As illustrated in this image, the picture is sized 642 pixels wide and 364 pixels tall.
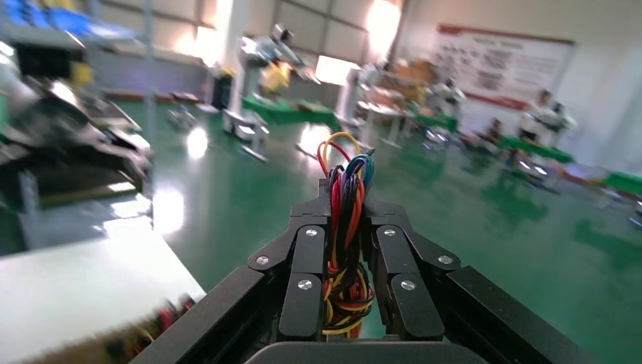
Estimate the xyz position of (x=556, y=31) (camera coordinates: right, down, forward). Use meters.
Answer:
(3.027, -2.004, 4.256)

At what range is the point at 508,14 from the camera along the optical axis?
15.043ft

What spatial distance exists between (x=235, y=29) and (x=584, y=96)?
435.3 centimetres

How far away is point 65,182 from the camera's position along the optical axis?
1.63 meters

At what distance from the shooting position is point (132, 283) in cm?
85.5

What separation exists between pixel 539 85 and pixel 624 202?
1.79m

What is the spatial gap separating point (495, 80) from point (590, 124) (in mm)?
1335

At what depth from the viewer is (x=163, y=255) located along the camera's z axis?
3.199ft

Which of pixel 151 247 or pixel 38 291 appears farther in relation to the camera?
pixel 151 247

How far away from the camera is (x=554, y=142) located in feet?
14.57

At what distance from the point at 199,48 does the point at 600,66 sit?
4939mm

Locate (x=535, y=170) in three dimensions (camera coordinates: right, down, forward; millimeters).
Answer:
(2918, -211, 4511)

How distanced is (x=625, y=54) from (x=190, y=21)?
514.1cm

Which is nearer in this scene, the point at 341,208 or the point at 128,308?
the point at 341,208

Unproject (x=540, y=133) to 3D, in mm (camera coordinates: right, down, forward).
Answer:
(2981, -711, 4508)

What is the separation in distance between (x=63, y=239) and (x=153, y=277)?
87.8 centimetres

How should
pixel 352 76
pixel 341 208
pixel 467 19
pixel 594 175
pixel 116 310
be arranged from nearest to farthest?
pixel 341 208, pixel 116 310, pixel 352 76, pixel 594 175, pixel 467 19

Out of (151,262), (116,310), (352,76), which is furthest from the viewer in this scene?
(352,76)

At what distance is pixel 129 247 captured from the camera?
0.99 meters

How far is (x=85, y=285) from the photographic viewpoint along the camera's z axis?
829 mm

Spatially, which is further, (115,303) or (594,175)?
(594,175)

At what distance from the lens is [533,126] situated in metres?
4.56

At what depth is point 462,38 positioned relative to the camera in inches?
198.33
